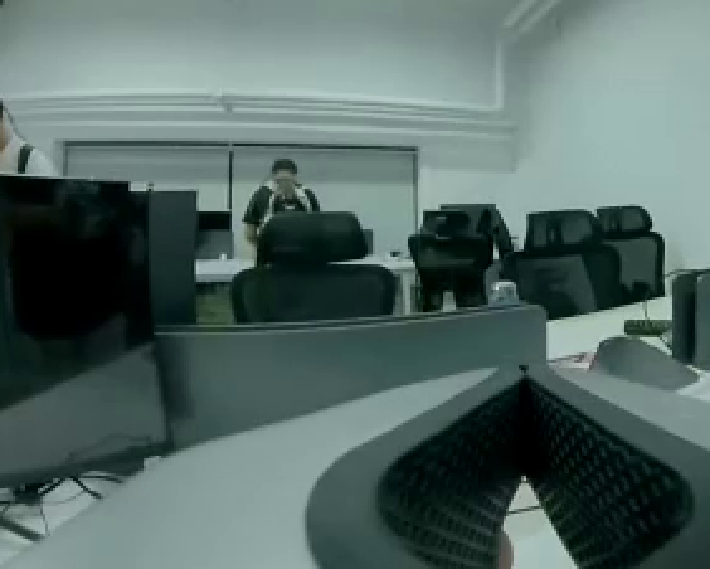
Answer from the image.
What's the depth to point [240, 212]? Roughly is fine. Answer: 382 centimeters
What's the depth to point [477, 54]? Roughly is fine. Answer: 299 centimeters
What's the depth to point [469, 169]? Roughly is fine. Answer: 358 centimeters
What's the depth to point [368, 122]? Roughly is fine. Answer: 338 centimeters
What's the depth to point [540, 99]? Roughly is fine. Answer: 282 centimeters
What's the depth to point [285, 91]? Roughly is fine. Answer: 295 centimeters
